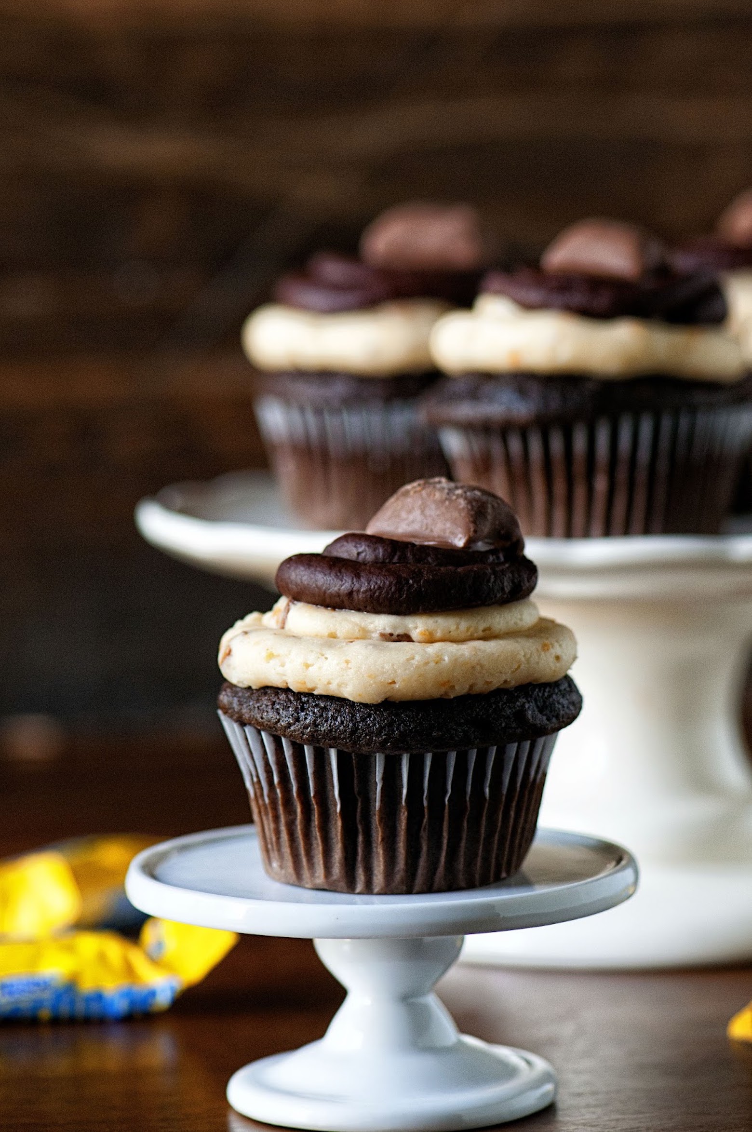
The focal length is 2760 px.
Does pixel (666, 854) appear closer to the camera than the chocolate cupcake at (399, 702) in this picture?
A. Yes
B. No
=> B
Compute the depth of the pleated brown cupcake liner at (390, 812) in camera coordinates.
A. 139.7 centimetres
B. 33.8 centimetres
C. 87.1 centimetres
D. 54.2 centimetres
=> D
Find the distance between the swirl of chocolate frosting at (420, 557) and the camera.
A. 53.5 centimetres
B. 112.7 centimetres
C. 25.4 centimetres
=> A
distance from camera to the dark chocolate cake crumb at (406, 717)?
A. 53.0 centimetres
B. 102.6 centimetres
=> A
90 centimetres: is pixel (424, 651) farther than that from the camera?
A. Yes
B. No
=> B
What's the camera's distance to the chocolate candy piece on top at (446, 516)?
A. 54.3 centimetres
B. 18.5 centimetres
C. 92.9 centimetres
D. 31.7 centimetres
=> A
If I'm looking through this camera, how far away is pixel (503, 792)?
A. 54.7 centimetres
B. 32.5 centimetres
=> A
